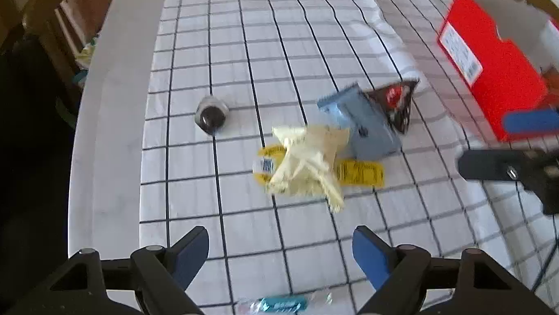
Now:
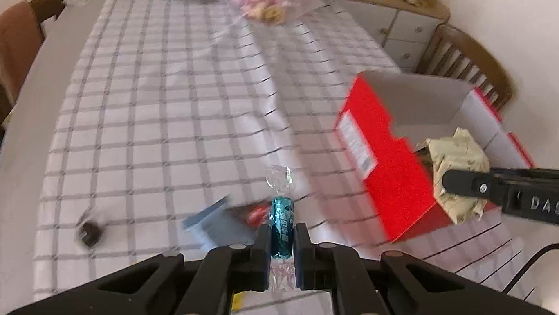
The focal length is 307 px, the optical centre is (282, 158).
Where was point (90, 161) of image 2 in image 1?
[202, 57]
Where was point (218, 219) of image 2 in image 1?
[354, 100]
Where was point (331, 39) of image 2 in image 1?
out of view
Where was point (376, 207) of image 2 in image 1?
[483, 110]
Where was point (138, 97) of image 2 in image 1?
[242, 6]
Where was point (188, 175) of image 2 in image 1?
[309, 68]
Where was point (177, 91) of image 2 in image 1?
[282, 2]
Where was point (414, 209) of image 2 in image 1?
[523, 103]
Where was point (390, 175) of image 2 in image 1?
[498, 75]
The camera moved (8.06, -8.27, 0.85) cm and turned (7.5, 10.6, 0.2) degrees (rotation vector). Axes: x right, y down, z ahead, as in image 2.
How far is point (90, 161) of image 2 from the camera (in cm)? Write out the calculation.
In image 1: (202, 57)
Lens distortion: too large to triangulate
Estimated depth: about 33.9 cm
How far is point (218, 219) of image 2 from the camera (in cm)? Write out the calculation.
In image 1: (354, 100)
Lens distortion: small
Corrected for the turn = (354, 100) rotated by (-7.5, -10.6, -0.2) degrees = (295, 142)
Parallax in x = 295 - 218 = 77 px
Pixels from centre = 295 - 282 = 13 px
Depth = (focal length * move right - pixels from centre * move ahead) / parallax = (307 * 8.06 - 13 * 0.85) / 77 = (2474.42 - 11.05) / 77 = 2463.37 / 77 = 32.0 cm
